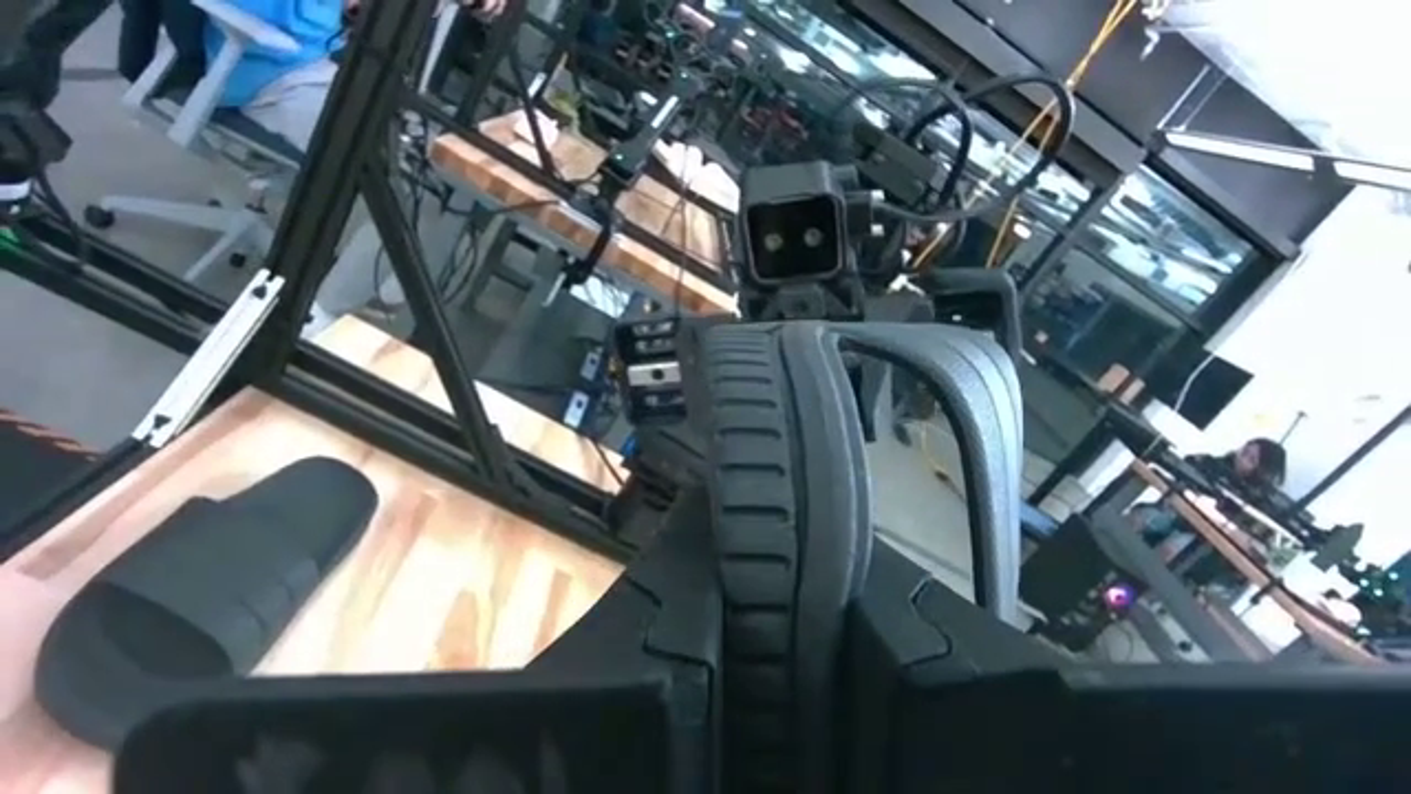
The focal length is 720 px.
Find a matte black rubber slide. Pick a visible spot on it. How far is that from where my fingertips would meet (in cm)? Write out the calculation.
Where the fingertips would meet: at (772, 513), depth ≈ 10.9 cm
Matte black rubber slide: at (173, 620), depth ≈ 37.3 cm
Forward = object depth - fingertip depth = 37.3 - 10.9 = 26.4 cm
Right of the fingertips ≈ -28.8 cm
Down from the fingertips ≈ 10.2 cm
Distance = √(forward² + right² + down²) = √(26.4² + (-28.8)² + 10.2²) = 40.4 cm
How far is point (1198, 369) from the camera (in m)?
3.785
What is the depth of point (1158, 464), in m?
3.664
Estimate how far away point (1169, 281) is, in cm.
474.3
